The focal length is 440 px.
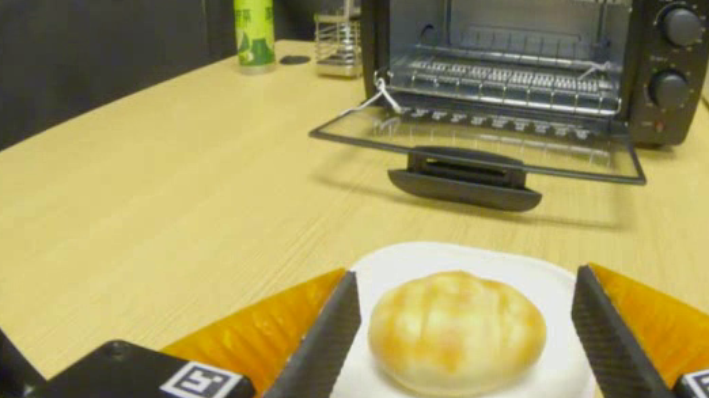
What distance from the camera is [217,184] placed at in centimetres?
36.8

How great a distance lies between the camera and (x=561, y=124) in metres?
0.37

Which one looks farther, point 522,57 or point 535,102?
point 522,57

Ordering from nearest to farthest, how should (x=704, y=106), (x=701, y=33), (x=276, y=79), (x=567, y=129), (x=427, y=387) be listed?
1. (x=427, y=387)
2. (x=701, y=33)
3. (x=567, y=129)
4. (x=704, y=106)
5. (x=276, y=79)

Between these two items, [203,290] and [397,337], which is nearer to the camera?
[397,337]

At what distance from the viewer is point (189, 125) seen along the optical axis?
0.48 metres

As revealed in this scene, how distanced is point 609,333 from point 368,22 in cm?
39.2

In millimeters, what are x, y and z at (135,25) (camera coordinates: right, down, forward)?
(-486, -363, 759)

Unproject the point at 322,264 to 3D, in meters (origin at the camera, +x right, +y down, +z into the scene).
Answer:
(-0.022, 0.048, 0.278)

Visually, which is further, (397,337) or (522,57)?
(522,57)

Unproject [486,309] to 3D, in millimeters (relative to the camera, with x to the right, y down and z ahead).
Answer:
(53, 56, 176)

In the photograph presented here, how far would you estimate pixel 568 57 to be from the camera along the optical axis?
0.50 metres

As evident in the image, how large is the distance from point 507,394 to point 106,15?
0.92 metres

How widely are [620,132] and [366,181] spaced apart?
9.22 inches

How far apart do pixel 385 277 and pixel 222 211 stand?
0.15m

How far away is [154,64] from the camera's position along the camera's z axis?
0.84 meters

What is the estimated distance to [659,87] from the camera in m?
0.29

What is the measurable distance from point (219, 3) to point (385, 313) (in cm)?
96.2

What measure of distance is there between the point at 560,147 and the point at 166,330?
1.223 ft

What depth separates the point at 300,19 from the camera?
0.83 meters

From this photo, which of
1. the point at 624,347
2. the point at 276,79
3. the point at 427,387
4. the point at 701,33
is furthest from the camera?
the point at 276,79

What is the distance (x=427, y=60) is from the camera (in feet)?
1.62

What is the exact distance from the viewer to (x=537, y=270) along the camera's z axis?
0.24 m
